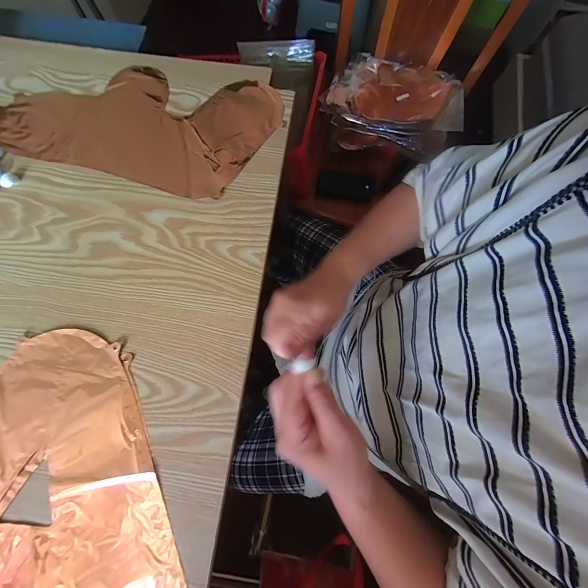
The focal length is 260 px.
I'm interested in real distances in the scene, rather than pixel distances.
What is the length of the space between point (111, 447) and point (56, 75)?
567mm

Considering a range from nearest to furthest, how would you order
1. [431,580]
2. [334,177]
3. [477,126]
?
[431,580] < [334,177] < [477,126]

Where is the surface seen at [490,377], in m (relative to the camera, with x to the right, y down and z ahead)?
(0.161, 0.068, 0.210)

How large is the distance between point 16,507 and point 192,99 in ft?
1.852

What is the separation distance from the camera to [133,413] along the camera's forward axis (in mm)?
295

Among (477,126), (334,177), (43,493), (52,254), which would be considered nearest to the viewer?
(43,493)

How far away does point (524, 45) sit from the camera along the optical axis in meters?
1.553

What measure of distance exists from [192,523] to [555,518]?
1.006 feet

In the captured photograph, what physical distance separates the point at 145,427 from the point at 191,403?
0.183 feet

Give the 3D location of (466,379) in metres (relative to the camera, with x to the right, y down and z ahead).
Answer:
(0.151, 0.075, 0.226)

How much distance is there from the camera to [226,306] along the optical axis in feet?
1.062

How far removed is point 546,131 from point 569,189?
0.197 feet

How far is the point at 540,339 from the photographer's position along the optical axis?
0.601ft

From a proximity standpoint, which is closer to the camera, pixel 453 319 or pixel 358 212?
pixel 453 319

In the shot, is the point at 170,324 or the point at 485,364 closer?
the point at 485,364

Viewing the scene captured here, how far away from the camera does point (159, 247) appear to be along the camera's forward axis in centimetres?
34.3

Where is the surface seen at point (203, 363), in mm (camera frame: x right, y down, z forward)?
(-107, 83, 307)

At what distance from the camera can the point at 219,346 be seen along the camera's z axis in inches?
12.26

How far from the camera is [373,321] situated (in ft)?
1.210

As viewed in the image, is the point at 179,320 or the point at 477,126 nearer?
the point at 179,320

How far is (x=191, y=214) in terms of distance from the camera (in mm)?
356

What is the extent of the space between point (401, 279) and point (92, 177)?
46.7 cm

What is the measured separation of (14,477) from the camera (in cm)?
28.1
